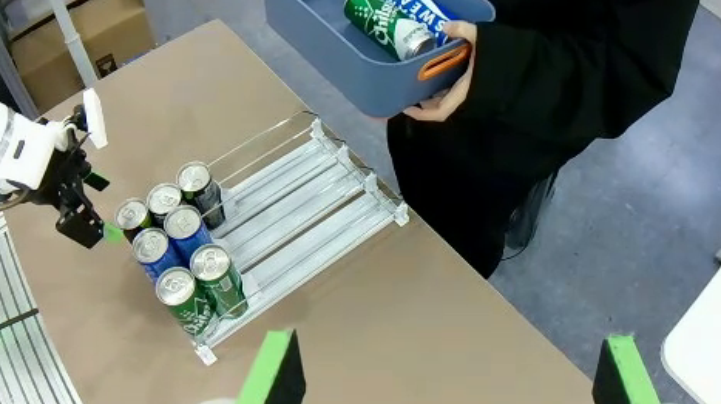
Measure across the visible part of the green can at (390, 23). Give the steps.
True span: about 5.1 cm
Endpoints: (377, 42), (400, 9)
Span in pixels = sqrt((400 - 377)^2 + (42 - 9)^2) = 40 px
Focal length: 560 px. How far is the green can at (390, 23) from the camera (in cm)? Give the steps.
Depth = focal length * true span / span in pixels = 560 * 5.1 / 40 = 71.4 cm
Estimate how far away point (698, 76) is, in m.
2.537
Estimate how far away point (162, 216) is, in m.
0.700
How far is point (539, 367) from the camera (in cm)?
75.3
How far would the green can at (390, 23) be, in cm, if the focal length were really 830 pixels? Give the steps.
Depth = focal length * true span / span in pixels = 830 * 5.1 / 40 = 105.8 cm
